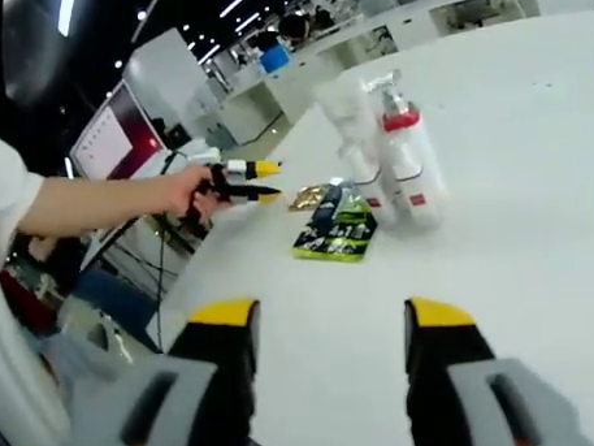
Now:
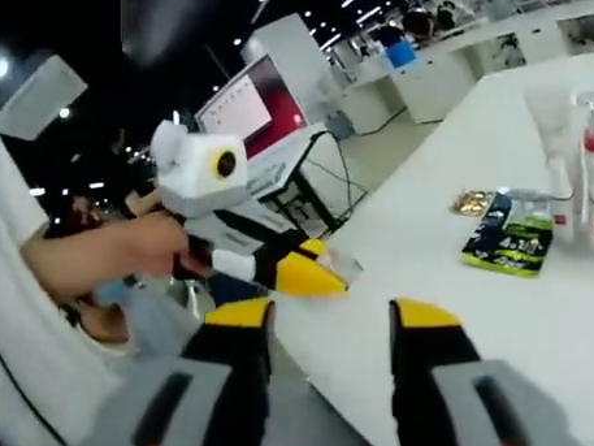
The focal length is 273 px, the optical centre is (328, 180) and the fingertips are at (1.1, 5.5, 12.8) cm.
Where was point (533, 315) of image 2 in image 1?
[361, 297]
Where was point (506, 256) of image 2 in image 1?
[334, 244]
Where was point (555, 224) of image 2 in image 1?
[371, 207]
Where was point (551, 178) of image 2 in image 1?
[349, 165]
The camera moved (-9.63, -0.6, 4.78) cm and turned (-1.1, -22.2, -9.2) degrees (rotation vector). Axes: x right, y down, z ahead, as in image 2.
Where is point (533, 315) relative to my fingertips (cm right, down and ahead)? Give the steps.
Same point in image 1: (361, 297)
Lens distortion: too large to triangulate
Depth by eye ≈ 19.5 cm
Right of the camera ≈ 21.2 cm
Down from the camera ≈ 13.9 cm
From the fingertips = (right, down, depth) - fingertips = (21.2, 13.9, 19.5) - (1.1, 5.5, 12.8) = (20.1, 8.4, 6.7) cm
Between the fingers? no
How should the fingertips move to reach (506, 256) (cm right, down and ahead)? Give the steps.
Same point in image 1: (334, 244)
Lens distortion: too large to triangulate
Depth by eye ≈ 27.8 cm
Right of the camera ≈ 22.2 cm
Down from the camera ≈ 9.6 cm
From the fingertips = (right, down, depth) - fingertips = (22.2, 9.6, 27.8) - (1.1, 5.5, 12.8) = (21.1, 4.1, 15.0) cm
Between the fingers? no
